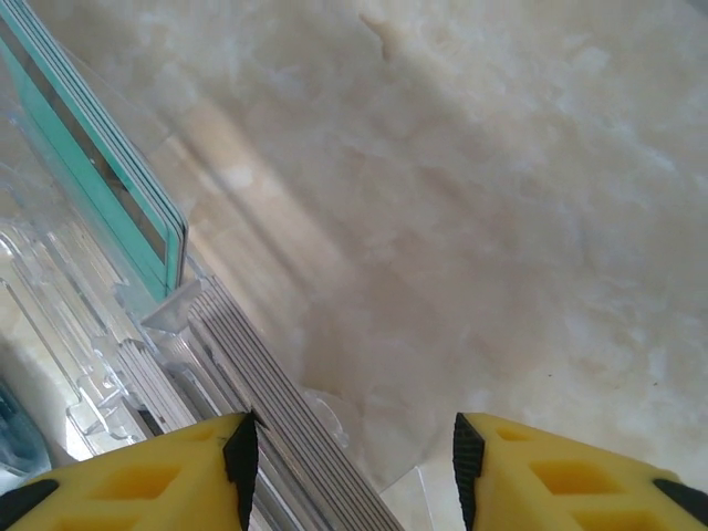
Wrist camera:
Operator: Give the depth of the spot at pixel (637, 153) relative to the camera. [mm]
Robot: 203 millimeters.
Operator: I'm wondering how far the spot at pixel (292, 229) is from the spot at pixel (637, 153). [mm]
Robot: 167 millimeters.
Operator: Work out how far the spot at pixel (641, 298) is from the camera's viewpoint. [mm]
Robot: 196 millimeters.
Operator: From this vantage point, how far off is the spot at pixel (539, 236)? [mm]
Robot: 202 millimeters.
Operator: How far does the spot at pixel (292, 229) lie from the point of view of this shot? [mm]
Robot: 209 millimeters.
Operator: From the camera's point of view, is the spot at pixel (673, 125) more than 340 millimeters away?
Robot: No.
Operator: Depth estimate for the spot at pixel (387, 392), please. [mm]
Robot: 198 millimeters.
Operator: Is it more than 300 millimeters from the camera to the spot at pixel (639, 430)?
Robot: No.
